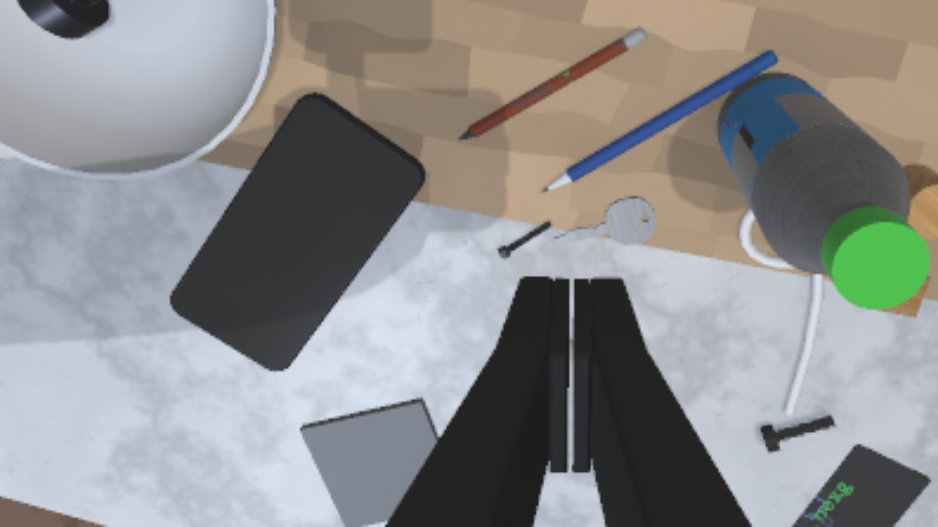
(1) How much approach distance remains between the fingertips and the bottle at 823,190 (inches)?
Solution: about 5.4 inches
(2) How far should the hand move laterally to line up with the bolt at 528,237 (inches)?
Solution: left 1.0 inches
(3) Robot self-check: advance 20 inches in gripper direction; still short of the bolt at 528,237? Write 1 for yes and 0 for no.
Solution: 0
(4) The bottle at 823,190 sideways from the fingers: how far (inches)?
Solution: right 3.3 inches
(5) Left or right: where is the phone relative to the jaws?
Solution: left
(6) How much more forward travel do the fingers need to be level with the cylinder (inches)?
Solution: about 9.3 inches
